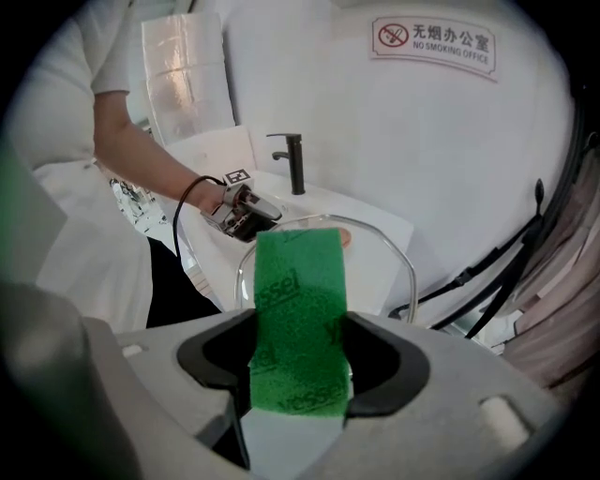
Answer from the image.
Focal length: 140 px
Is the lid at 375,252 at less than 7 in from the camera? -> No
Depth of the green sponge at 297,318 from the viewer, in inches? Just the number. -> 3.5
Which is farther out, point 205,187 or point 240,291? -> point 205,187
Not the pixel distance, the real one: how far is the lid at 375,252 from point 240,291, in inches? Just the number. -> 10.2
